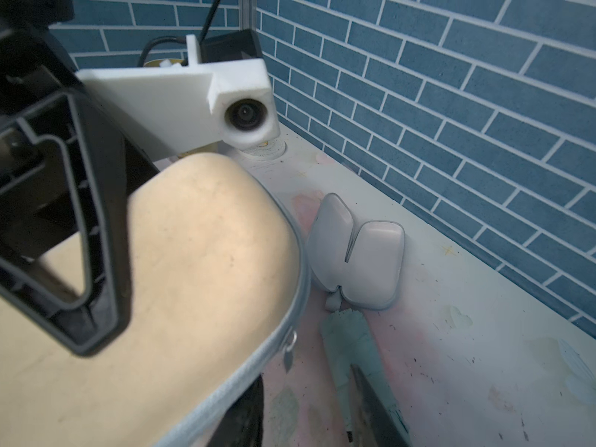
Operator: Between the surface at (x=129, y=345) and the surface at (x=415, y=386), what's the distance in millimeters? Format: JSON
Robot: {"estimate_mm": 345}
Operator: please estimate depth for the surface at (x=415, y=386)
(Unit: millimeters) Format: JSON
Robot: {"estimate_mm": 306}
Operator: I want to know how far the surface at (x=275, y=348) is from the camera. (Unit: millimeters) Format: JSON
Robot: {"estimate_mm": 70}
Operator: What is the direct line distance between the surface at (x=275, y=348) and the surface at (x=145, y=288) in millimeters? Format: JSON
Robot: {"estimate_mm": 41}
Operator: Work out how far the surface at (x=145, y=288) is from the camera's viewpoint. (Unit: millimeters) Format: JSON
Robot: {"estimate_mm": 72}
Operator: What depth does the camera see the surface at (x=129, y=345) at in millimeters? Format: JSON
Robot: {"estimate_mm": 67}
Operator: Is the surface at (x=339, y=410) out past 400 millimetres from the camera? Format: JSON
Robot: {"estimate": false}
